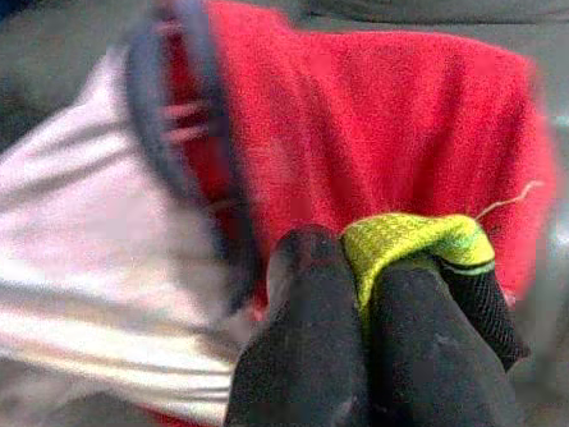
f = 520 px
Please identify which of the point at (96, 102) and the point at (211, 278) is nearest the camera. Format: JSON -> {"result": "point at (96, 102)"}
The point at (74, 308) is how far from the camera (mm)? No need to be exact. Format: JSON -> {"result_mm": 288}
If you stretched a string from the point at (96, 102) straight to the point at (95, 262), how long would it be (mm)? No need to be exact. Format: JSON -> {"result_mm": 89}
If I'm looking through this camera, how far away is the point at (95, 262) (mm)? No need to be exact. Format: JSON -> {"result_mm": 277}
Depth-wise, the point at (147, 157) or the point at (79, 347): which comes first? Format: JSON -> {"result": "point at (147, 157)"}
Tell me the distance from the viewpoint to the point at (165, 50). Give it in mm. No need to be exact. Format: JSON -> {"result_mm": 231}
